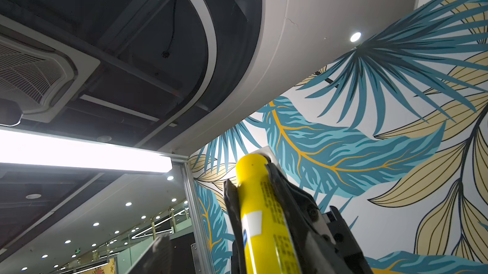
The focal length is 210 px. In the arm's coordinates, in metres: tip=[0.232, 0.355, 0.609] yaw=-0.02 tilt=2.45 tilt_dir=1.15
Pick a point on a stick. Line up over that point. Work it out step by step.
Stick: pixel (265, 233)
Going straight down, the gripper lands at: (241, 260)
Offset right in the image ≈ 0.014 m
Offset up in the image ≈ -0.003 m
Image right, in the arm's axes = (cos(yaw), sin(yaw)) = (cos(-0.02), sin(-0.02)) = (1.000, -0.020)
Image up, in the arm's axes = (-sin(yaw), cos(yaw)) = (0.020, 1.000)
Move = offset right × image right + offset up × image up = 0.014 × (1.000, -0.020) + (-0.003) × (0.020, 1.000) = (0.014, -0.003) m
New position = tip + move = (0.232, 0.355) + (0.014, -0.003) = (0.246, 0.352) m
Length of the move = √(0.014² + (-0.003)²) = 0.014 m
Already lined up (within 0.02 m)? 0.014 < 0.02, so yes
